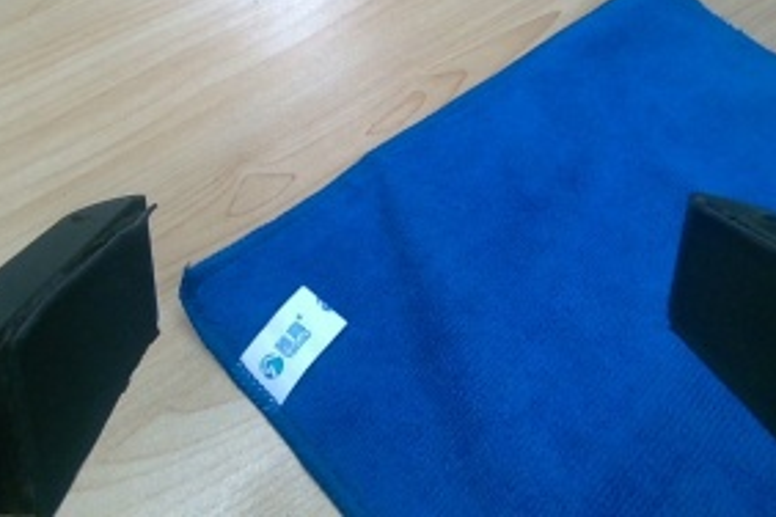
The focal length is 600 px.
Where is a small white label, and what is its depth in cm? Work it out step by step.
Location: (301, 331)
Endpoints: (260, 380), (323, 303)
Span in the image = √((323 − 260)² + (380 − 303)²) = 99 px
Actual span ≈ 3.3 cm
Distance from the camera = focal length × actual span ÷ span in the image = 600 × 3.3 ÷ 99 = 20.0 cm
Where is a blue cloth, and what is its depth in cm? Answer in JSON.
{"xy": [507, 394], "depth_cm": 19.2}
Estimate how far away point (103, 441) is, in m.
0.18
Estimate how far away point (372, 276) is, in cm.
21.5
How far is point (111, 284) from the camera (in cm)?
8.1
